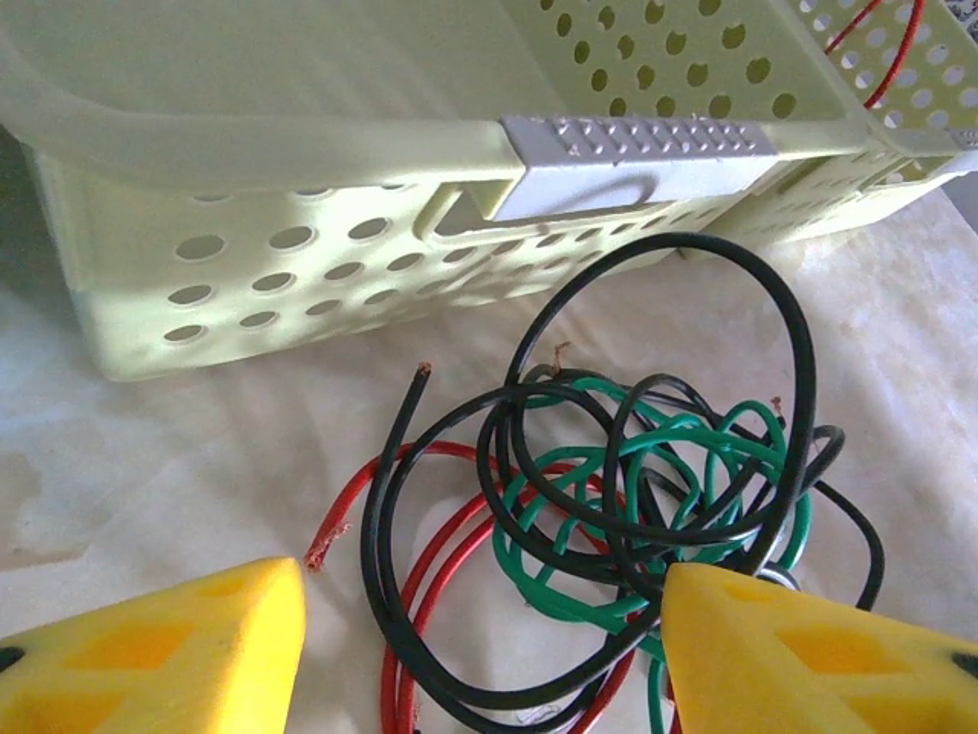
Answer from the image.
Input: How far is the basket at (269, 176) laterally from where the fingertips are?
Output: 1.0 in to the left
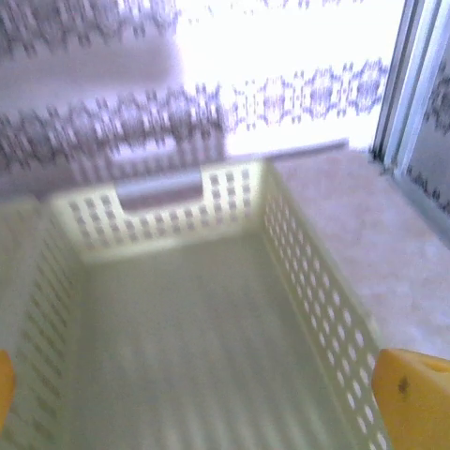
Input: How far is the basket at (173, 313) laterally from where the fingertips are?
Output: 0.6 in to the left
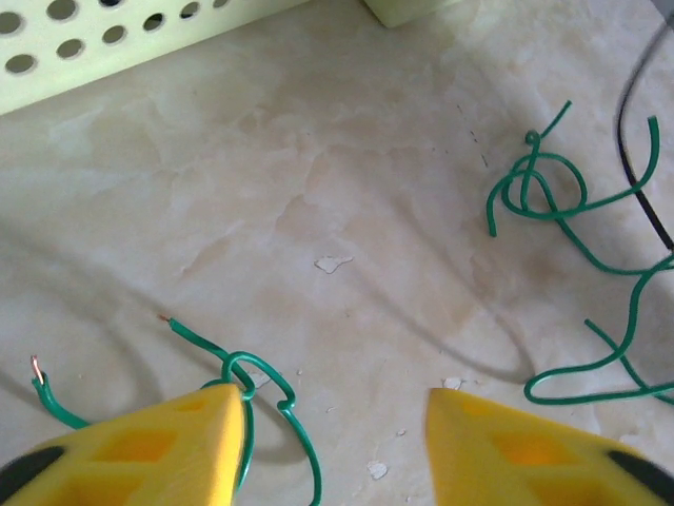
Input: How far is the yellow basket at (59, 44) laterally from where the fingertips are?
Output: 3.2 in to the left
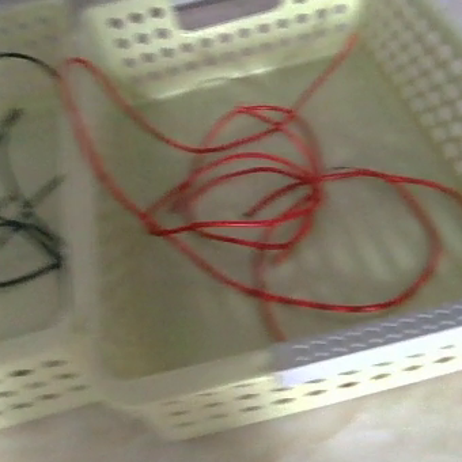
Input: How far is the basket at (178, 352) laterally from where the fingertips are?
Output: 0.9 in to the left
